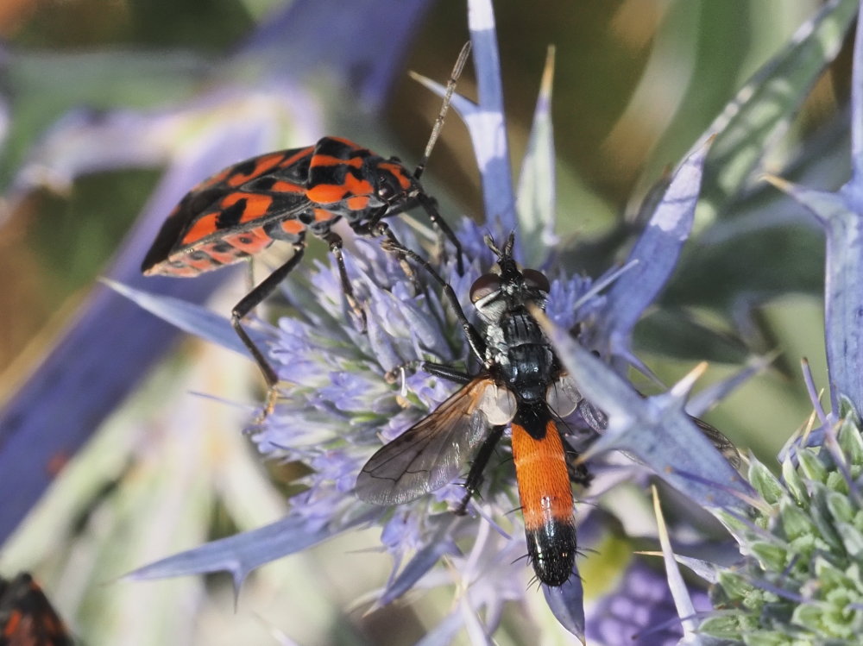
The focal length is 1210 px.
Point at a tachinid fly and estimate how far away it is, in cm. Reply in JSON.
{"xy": [490, 411], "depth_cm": 3.8}
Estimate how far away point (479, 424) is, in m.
0.038
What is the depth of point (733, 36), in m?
0.053
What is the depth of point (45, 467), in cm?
5.0
